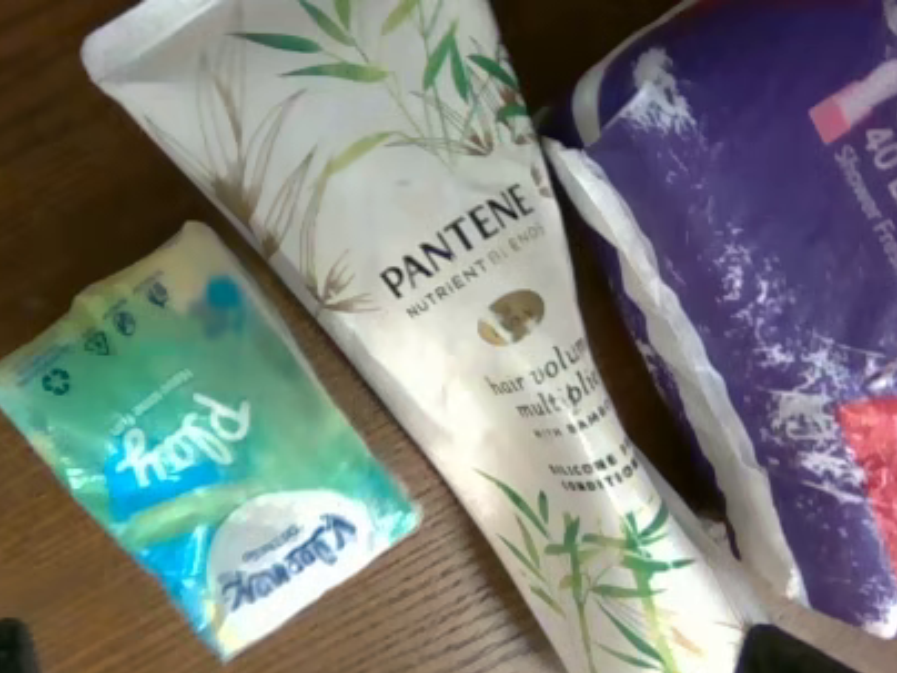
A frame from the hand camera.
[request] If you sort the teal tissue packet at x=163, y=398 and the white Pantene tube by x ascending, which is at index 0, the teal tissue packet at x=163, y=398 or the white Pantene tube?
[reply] the teal tissue packet
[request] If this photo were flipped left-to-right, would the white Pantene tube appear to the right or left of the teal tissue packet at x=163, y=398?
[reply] left
